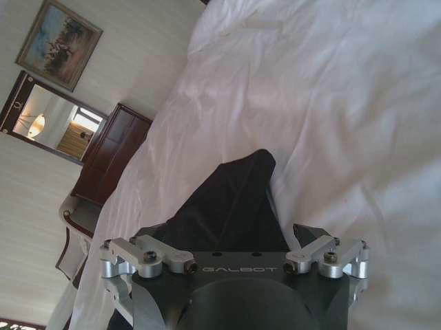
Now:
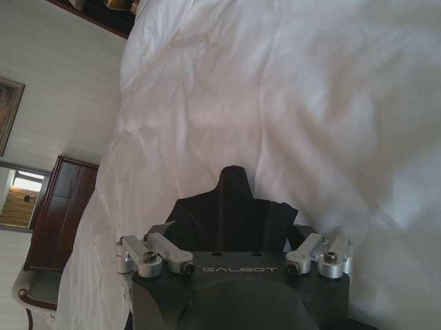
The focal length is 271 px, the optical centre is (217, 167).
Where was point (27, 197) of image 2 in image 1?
[83, 134]
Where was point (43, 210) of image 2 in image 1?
[96, 148]
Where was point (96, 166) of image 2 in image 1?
[149, 120]
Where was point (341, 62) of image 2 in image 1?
[385, 82]
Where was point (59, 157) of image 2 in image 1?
[118, 104]
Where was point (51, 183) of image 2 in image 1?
[107, 126]
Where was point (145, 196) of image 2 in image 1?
[192, 156]
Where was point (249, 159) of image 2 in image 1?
[287, 145]
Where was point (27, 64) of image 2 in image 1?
[109, 11]
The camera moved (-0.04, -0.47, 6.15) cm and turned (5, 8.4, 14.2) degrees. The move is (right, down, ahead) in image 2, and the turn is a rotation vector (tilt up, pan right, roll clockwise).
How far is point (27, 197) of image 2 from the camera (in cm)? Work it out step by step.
In image 1: (83, 134)
Lens distortion: small
With the camera's turn undone = (83, 134) rotated by (-5, -8.4, -14.2) degrees = (28, 198)
Shift in x = 28 - 27 = 1 px, too small to triangulate
Depth by eye: about 288.2 cm
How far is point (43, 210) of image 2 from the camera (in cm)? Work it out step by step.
In image 1: (96, 148)
Lens distortion: small
With the camera's turn undone = (96, 148) rotated by (-5, -8.4, -14.2) degrees = (47, 209)
Shift in x = 47 - 43 = 4 px, too small to triangulate
Depth by eye: about 259.2 cm
